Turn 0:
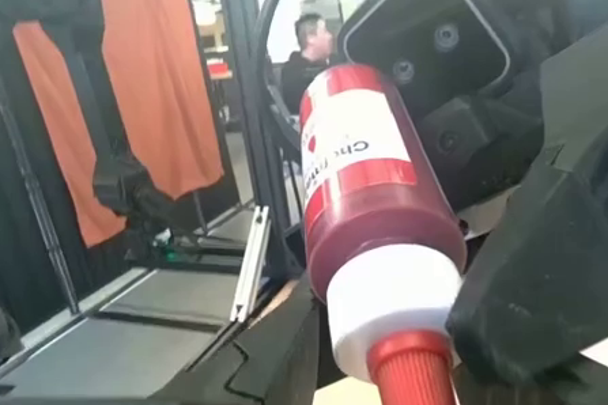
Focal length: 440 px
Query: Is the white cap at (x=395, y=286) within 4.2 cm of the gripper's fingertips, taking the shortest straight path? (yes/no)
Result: yes
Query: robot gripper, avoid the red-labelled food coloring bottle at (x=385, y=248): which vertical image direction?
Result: down
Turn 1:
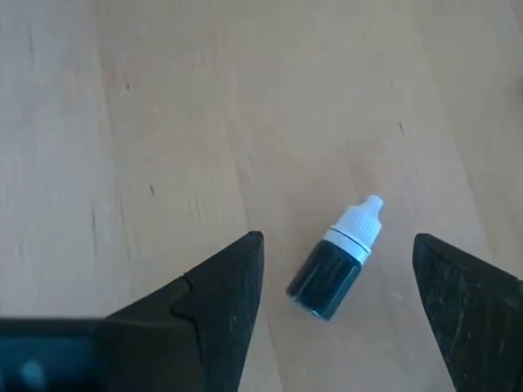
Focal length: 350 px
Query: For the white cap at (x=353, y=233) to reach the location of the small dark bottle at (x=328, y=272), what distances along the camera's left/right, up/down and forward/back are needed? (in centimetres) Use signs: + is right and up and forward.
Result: (-0.9, -1.3, -0.3)
